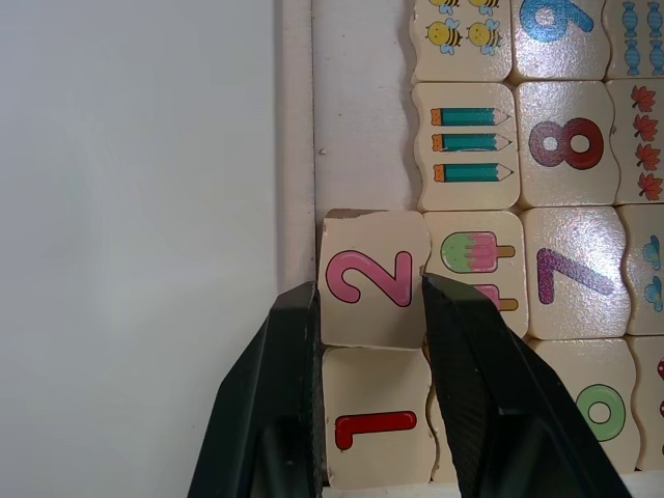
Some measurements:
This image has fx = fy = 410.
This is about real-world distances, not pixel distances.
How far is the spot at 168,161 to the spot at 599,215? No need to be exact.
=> 12 centimeters.
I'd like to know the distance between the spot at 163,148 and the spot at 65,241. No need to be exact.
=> 4 centimeters.
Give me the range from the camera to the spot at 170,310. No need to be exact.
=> 11 centimeters.
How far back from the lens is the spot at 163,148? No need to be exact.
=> 11 centimeters.
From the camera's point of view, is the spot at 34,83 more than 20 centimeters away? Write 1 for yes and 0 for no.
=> 0
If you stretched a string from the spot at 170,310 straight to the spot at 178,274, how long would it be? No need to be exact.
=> 1 centimeter.
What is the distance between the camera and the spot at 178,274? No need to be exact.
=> 11 centimeters.
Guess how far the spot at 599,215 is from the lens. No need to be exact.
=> 11 centimeters.
